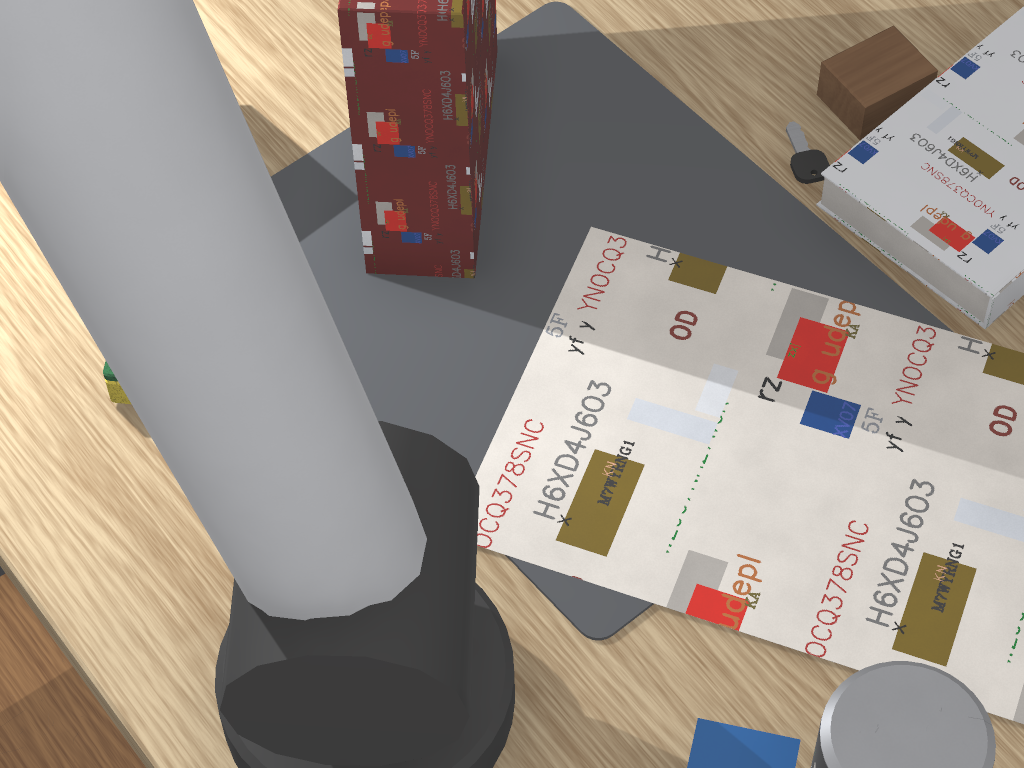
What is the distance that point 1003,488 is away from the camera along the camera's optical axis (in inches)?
46.15

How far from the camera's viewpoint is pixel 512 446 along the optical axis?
3.906 feet

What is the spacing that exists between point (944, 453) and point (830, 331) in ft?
0.306

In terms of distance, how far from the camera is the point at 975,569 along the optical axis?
1.146 m

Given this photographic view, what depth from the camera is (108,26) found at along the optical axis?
2.251 ft

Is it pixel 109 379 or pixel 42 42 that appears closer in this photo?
pixel 42 42

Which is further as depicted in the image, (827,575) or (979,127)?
(979,127)

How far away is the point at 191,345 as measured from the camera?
2.635 feet

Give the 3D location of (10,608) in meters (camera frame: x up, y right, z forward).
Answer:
(-0.183, -0.408, 1.889)

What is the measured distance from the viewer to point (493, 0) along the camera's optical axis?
50.74 inches

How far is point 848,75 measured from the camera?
1295 millimetres

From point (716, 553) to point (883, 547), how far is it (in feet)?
0.273

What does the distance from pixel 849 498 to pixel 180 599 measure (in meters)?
0.338

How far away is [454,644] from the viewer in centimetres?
98.4

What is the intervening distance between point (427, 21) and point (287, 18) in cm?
29.6

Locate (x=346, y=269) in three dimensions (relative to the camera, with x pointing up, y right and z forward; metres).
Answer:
(0.062, -0.090, 1.257)

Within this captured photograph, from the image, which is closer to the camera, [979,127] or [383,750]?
[383,750]
